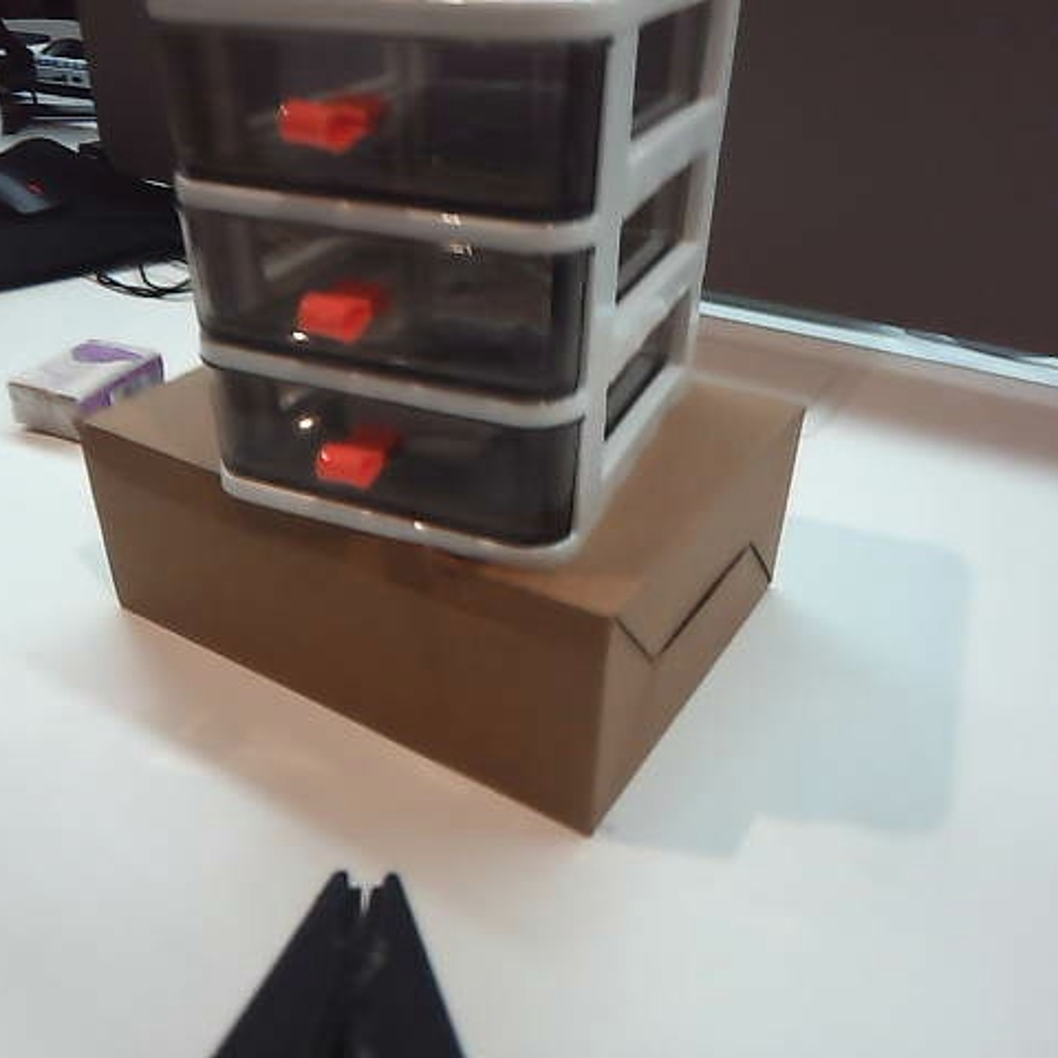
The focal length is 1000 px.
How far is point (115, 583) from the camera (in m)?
0.438
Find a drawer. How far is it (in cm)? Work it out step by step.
Location: (457, 314)
Opposite edges: (197, 284), (583, 327)
Size in pixels = √((583 − 197)² + (327 − 284)²) = 388 px
True size ≈ 11.5 cm
Distance from the camera = focal length × true size ÷ size in pixels = 1000 × 11.5 ÷ 388 = 29.6 cm
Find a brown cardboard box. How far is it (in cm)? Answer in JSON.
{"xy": [541, 682], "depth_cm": 31.1}
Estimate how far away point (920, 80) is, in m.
0.585
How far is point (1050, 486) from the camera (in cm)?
52.4
